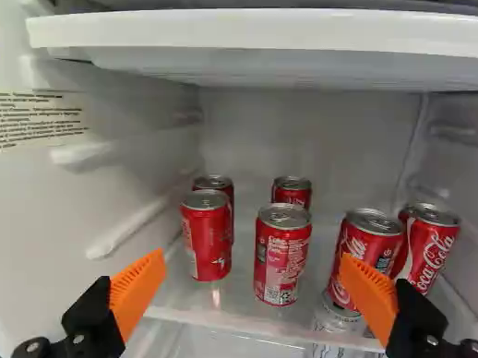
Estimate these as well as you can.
Question: Would a 93 mm slot accommodate the red can at (281, 256) widthwise? Answer yes or no.
Answer: Yes.

Question: Depth reading at the red can at (281, 256)?
Answer: 213 mm.

Question: What's your best estimate of how long the red can at (281, 256) is?
Answer: 112 mm.

